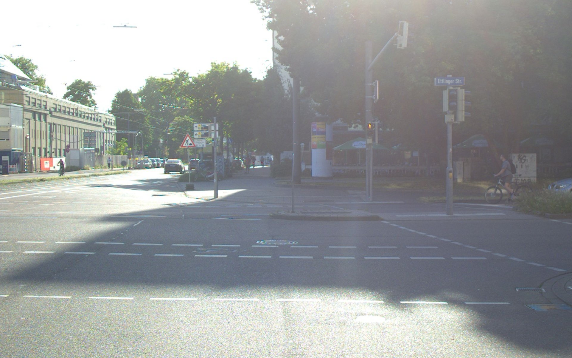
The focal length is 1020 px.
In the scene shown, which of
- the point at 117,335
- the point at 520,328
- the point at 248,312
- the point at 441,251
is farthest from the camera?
the point at 441,251

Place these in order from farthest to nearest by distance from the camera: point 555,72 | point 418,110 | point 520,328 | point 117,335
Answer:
1. point 418,110
2. point 555,72
3. point 520,328
4. point 117,335

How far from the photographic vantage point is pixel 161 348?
27.9ft

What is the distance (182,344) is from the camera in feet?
28.5

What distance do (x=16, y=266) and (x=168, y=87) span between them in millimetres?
64927

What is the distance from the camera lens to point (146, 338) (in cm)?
894

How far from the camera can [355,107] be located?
4650cm

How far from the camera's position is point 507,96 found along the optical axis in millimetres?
44503

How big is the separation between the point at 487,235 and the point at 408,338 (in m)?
11.5

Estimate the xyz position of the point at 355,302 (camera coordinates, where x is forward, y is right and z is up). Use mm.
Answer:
(11635, 815, -1434)

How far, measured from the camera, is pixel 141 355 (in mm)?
8243

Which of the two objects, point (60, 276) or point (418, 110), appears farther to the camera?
point (418, 110)

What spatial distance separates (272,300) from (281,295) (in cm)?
49

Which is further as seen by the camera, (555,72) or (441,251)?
(555,72)

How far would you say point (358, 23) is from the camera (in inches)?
1781

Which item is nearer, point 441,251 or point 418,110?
point 441,251

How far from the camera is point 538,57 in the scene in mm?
48760

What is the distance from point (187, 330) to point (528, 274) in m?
6.63

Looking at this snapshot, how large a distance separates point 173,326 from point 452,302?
3.56 m

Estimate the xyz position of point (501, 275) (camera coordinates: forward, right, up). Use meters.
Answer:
(14.37, 3.06, -1.40)

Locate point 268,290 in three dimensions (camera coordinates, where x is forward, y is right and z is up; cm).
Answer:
(1253, -19, -140)

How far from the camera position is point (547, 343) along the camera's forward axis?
30.0 ft

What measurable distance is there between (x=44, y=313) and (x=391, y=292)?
13.8 feet
